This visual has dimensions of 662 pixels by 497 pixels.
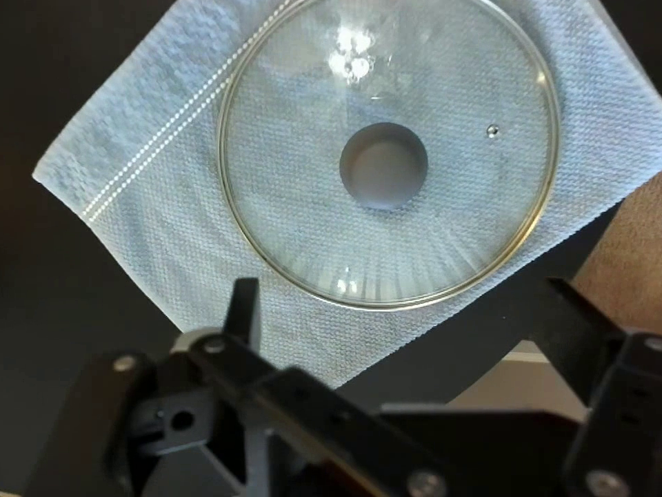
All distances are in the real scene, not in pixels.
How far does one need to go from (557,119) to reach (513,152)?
0.04 meters

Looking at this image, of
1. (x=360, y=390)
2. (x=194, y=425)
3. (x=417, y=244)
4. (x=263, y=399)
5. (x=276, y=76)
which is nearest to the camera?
(x=263, y=399)

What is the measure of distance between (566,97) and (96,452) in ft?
1.30

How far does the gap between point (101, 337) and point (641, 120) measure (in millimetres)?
498

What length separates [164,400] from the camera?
108mm

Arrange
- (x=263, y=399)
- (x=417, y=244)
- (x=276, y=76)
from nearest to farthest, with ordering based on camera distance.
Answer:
(x=263, y=399)
(x=276, y=76)
(x=417, y=244)

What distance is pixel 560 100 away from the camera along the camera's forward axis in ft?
1.26

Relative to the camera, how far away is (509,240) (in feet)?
1.41

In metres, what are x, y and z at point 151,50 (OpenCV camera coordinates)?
(-0.137, -0.152, 0.381)

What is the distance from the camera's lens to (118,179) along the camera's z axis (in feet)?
1.38

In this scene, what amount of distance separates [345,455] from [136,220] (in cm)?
40.1

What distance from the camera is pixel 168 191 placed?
421 mm

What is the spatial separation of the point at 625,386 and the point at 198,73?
36.7cm

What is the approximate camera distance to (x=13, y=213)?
0.44m

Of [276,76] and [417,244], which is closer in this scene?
[276,76]

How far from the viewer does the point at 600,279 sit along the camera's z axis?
1303mm

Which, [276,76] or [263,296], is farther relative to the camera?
[263,296]

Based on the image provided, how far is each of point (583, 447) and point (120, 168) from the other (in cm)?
41.3

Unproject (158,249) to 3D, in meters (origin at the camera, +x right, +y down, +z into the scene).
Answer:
(-0.154, 0.001, 0.444)

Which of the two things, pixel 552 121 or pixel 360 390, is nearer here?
pixel 552 121

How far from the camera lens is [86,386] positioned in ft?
0.32

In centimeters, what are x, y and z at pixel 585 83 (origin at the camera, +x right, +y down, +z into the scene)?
(18.5, -12.0, 38.0)

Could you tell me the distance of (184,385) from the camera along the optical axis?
0.11 meters
